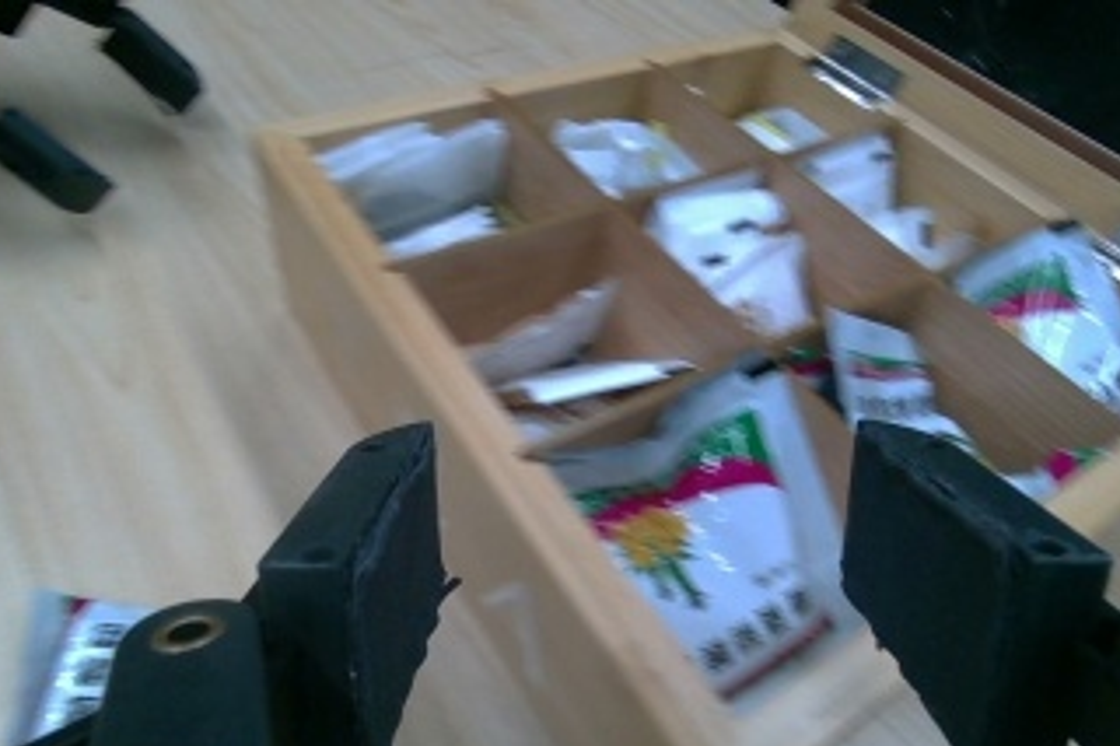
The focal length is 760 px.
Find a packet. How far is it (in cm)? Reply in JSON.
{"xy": [708, 506], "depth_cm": 18.3}
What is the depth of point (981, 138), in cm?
27.8
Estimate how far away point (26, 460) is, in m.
0.23
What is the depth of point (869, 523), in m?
0.09
